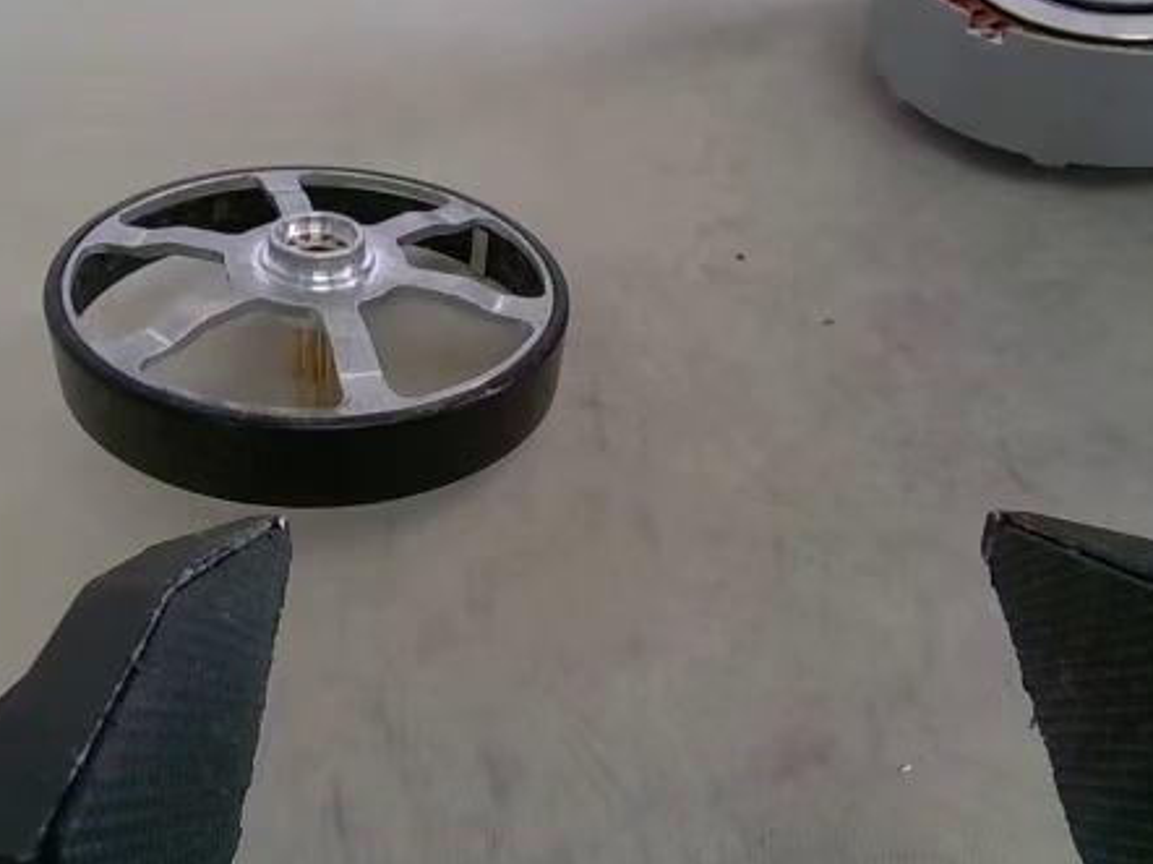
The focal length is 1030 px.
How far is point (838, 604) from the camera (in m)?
0.145
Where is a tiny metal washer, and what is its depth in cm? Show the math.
Location: (316, 244)
Edge pixels: (53, 336), (562, 336)
Size in the image = 562 - 53 = 509 px
Actual size ~ 7.3 cm
Distance from the camera = focal length * actual size / size in the image = 1030 * 7.3 / 509 = 14.8 cm
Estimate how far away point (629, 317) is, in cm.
18.6
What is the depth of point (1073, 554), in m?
0.085
